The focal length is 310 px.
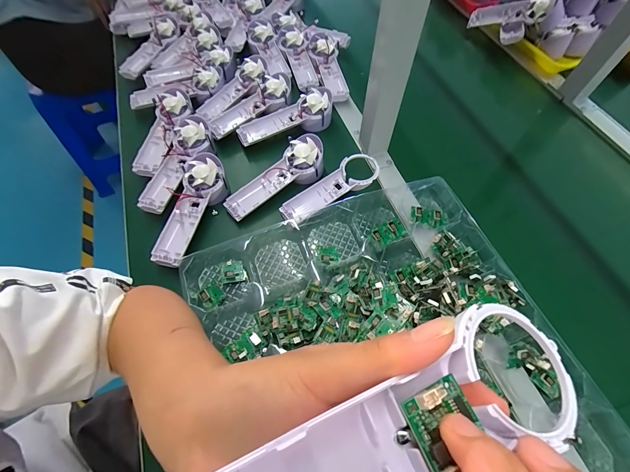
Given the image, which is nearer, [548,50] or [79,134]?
[548,50]

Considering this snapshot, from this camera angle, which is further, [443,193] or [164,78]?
[164,78]

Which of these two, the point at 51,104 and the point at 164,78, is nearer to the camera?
the point at 164,78

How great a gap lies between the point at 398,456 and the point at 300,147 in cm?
42.6

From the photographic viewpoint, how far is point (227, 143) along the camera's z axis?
542 mm

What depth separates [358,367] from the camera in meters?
0.125

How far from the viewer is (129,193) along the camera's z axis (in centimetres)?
46.6

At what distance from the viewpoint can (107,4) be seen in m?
0.758

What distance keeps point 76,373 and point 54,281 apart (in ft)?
0.270

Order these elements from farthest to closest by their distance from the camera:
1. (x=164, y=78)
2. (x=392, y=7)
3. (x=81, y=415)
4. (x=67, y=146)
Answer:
(x=67, y=146)
(x=164, y=78)
(x=81, y=415)
(x=392, y=7)

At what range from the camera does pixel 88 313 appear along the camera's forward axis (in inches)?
10.55

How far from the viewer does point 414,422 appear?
0.115 metres

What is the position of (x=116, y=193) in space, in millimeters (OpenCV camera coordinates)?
(-833, -180, 1283)

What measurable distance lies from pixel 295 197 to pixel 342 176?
3.28 inches

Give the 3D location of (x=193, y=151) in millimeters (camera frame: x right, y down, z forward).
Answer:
(-197, -136, 496)

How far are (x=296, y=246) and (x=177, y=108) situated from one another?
0.330 m

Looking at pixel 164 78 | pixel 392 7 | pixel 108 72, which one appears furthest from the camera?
pixel 108 72

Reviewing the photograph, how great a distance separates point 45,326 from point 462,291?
41.0cm

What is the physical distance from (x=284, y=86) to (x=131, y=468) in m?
0.619

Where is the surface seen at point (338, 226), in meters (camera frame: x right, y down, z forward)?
(0.034, -0.014, 0.443)

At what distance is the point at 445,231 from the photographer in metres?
0.418

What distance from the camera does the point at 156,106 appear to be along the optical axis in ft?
1.749

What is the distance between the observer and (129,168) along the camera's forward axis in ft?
1.572
